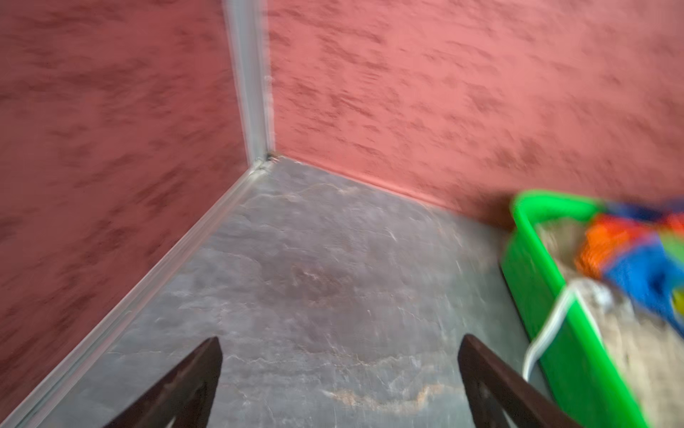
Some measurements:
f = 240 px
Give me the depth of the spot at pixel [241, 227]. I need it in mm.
Approximately 347 millimetres.
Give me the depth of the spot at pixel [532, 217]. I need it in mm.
Approximately 325 millimetres.
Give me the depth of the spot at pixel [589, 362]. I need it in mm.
Approximately 205 millimetres.
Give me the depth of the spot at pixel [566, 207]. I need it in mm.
Approximately 324 millimetres.
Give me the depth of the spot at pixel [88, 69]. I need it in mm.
Approximately 211 millimetres.
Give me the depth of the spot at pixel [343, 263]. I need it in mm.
Approximately 331 millimetres.
